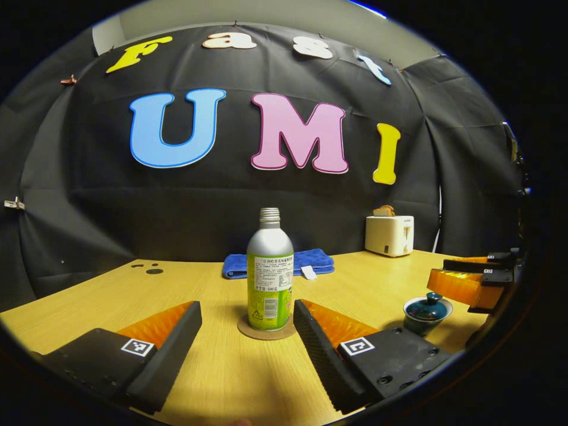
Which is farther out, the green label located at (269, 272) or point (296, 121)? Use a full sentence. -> Given the green label located at (269, 272) and point (296, 121), the farther one from the lens is point (296, 121).
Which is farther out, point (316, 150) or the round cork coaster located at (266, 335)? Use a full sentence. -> Given point (316, 150) and the round cork coaster located at (266, 335), the farther one from the lens is point (316, 150).
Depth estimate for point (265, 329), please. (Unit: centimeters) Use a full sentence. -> From the lens, point (265, 329) is about 23 centimeters away.
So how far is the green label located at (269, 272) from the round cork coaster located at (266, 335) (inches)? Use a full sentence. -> The vector from the green label located at (269, 272) to the round cork coaster located at (266, 335) has a length of 5 inches.
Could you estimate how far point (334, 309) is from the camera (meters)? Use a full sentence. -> Point (334, 309) appears at a camera distance of 0.30 meters.
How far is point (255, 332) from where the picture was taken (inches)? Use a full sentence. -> The distance from the camera to point (255, 332) is 9 inches.
